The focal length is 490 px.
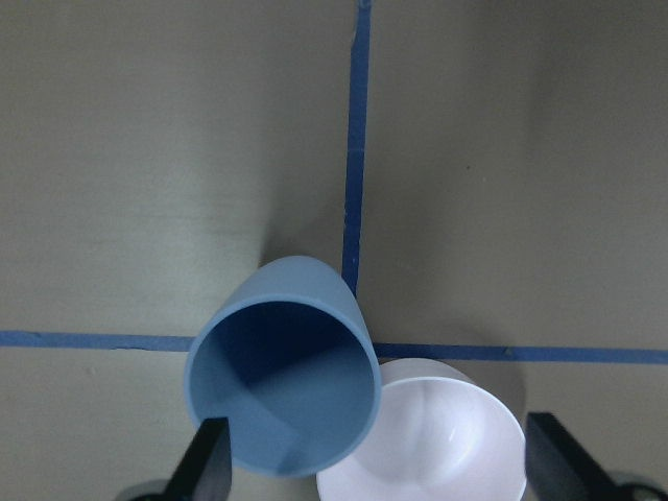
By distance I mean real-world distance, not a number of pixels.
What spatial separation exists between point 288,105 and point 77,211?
0.440ft

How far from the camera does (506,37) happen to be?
25.4cm

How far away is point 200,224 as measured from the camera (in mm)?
281

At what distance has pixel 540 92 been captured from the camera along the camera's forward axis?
0.263 m

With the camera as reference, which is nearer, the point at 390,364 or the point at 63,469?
the point at 390,364

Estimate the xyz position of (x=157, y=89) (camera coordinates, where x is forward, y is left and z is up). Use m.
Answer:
(0.258, 0.098, 0.085)

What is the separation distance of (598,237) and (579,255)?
0.015 metres

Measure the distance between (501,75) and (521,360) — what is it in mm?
174

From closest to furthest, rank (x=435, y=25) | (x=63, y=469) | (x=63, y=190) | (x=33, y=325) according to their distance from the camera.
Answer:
(x=435, y=25)
(x=63, y=190)
(x=33, y=325)
(x=63, y=469)

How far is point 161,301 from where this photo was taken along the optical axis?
29.4 cm

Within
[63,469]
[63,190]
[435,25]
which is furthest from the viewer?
[63,469]

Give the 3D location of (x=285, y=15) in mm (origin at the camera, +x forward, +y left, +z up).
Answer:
(249, 29, 120)

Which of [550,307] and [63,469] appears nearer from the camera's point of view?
[550,307]

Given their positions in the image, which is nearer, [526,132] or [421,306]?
[526,132]

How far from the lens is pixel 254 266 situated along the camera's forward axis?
28.9 centimetres

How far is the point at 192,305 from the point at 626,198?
0.862 feet

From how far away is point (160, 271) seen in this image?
28.8cm

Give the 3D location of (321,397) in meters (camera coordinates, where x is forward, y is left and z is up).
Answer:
(0.244, 0.010, -0.074)

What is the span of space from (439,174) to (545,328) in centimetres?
12.0

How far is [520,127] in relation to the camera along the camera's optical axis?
0.269 metres

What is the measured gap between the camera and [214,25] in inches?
9.83

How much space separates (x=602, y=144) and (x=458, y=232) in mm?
92

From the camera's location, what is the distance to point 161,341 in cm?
30.2
